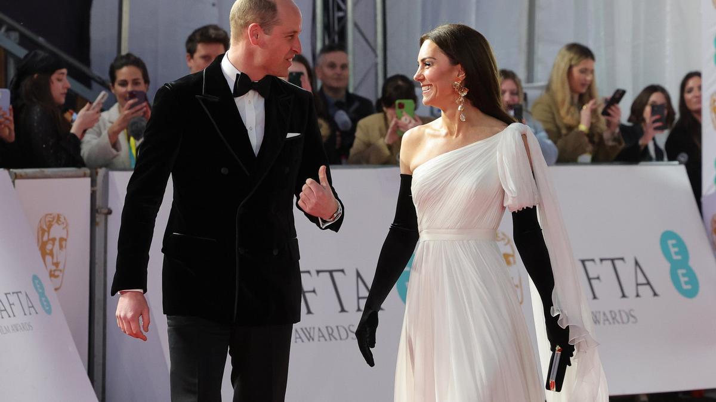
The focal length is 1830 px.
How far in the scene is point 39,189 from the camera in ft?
36.1

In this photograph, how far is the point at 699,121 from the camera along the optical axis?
47.5 feet

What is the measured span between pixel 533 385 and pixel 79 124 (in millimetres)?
6084

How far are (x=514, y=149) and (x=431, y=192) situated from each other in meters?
0.37

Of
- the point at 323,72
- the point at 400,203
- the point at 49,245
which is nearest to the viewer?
the point at 400,203

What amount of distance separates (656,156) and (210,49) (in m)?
4.42

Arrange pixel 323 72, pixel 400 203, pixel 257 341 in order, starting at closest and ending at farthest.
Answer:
1. pixel 257 341
2. pixel 400 203
3. pixel 323 72

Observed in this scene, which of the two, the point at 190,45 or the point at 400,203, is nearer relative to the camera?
the point at 400,203

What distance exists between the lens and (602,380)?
6.36m

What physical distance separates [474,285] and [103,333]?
513 cm

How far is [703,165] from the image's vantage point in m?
13.7

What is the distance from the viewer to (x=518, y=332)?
242 inches

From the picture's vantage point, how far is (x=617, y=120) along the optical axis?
1415cm

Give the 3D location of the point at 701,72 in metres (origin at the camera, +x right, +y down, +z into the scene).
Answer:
(2.64, -0.98, 14.08)

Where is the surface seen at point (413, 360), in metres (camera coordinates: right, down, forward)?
(0.19, 0.56, 6.48)

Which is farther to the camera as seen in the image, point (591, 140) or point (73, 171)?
point (591, 140)

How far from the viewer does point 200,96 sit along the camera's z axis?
5.66m

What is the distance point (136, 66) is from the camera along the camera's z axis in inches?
479

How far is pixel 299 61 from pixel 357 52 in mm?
1584

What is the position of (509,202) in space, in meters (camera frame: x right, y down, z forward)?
(0.51, 0.00, 6.21)

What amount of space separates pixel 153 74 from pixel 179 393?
7.28 m

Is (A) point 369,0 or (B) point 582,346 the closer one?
(B) point 582,346

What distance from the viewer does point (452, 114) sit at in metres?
6.58
